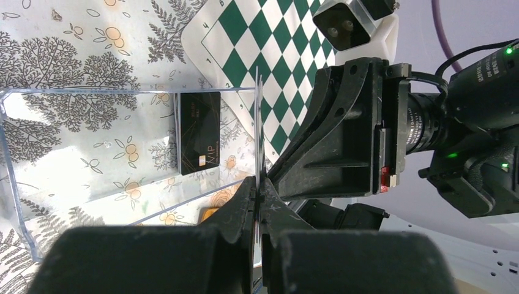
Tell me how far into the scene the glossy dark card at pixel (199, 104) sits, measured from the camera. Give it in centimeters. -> Close to 27.0 centimeters.
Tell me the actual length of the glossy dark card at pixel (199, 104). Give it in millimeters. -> About 83 millimeters.
